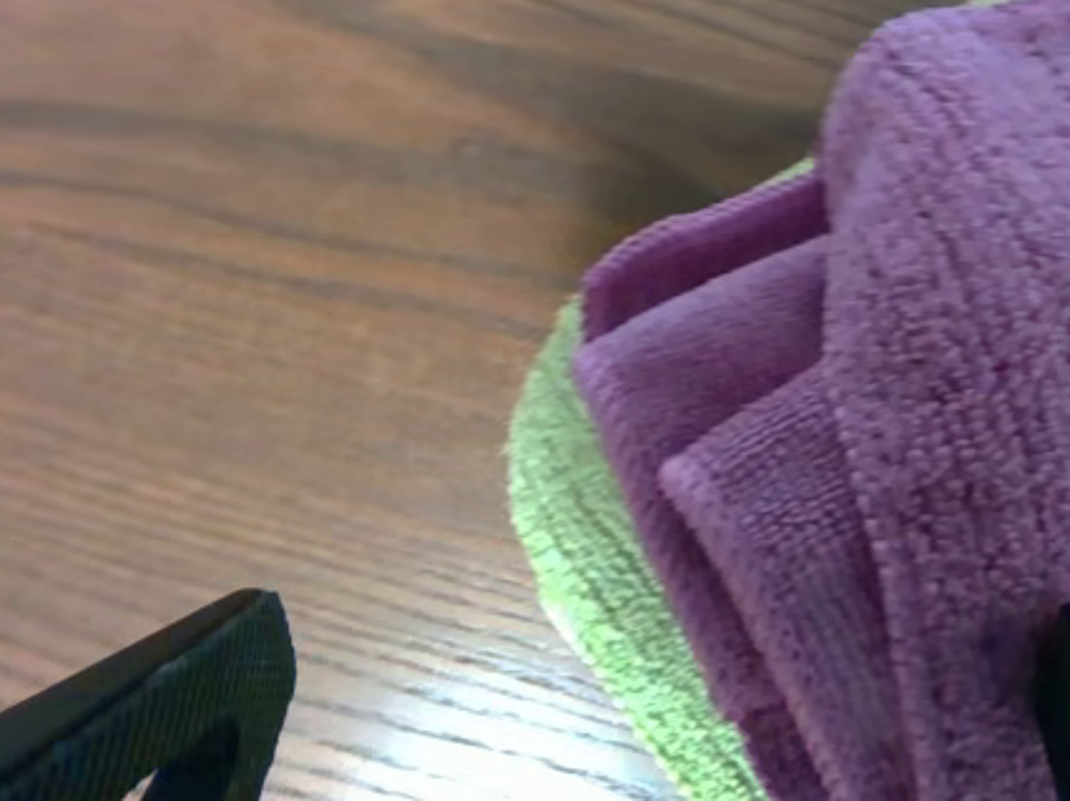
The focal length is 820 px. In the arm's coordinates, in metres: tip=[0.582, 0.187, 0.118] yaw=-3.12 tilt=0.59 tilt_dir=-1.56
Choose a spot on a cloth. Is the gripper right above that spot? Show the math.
Cloth: pixel (1063, 377)
Going straight down, the gripper lands at: (651, 590)
Gap right in the image ≈ 0.048 m
Gap up in the image ≈ 0.030 m
Image right, in the arm's axes = (cos(yaw), sin(yaw)) = (cos(-3.12), sin(-3.12)) = (-1.000, -0.022)
Image up, in the arm's axes = (-sin(yaw), cos(yaw)) = (0.022, -1.000)
Move = gap right × image right + gap up × image up = 0.048 × (-1.000, -0.022) + 0.030 × (0.022, -1.000) = (-0.047, -0.031) m
Goal = tip + move = (0.582, 0.187) + (-0.047, -0.031) = (0.535, 0.156) m
Length of the move = √((-0.047)² + (-0.031)²) = 0.056 m
Lined up (within 0.02 m)? 0.056 ≥ 0.02, so no
